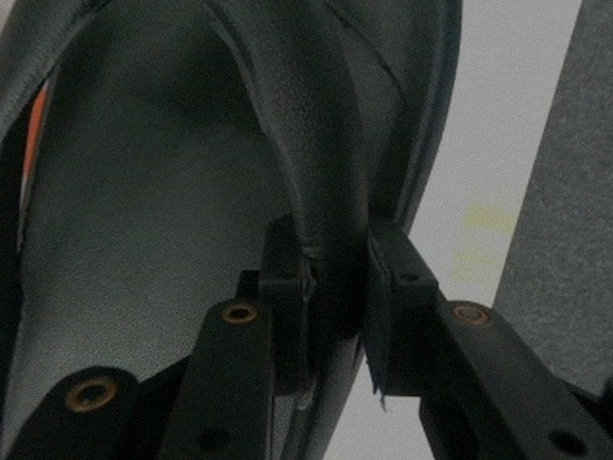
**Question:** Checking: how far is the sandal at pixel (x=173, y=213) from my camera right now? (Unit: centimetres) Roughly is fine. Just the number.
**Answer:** 12

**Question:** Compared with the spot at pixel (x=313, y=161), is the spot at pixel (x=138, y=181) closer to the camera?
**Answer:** No.

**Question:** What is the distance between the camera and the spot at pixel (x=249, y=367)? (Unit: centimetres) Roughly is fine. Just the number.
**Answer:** 6

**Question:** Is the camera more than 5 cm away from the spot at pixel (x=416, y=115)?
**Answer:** Yes.

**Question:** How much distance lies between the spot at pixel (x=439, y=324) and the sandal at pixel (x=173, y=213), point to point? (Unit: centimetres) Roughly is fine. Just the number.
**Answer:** 8

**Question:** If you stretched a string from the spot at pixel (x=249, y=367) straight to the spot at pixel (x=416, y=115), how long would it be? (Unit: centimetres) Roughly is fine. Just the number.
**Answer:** 7

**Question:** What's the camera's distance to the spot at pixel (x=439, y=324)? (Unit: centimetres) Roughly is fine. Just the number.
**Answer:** 7

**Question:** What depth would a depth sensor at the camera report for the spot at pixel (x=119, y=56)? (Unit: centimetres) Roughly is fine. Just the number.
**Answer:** 11

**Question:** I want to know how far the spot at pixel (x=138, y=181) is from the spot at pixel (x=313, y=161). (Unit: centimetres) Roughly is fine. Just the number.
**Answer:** 6

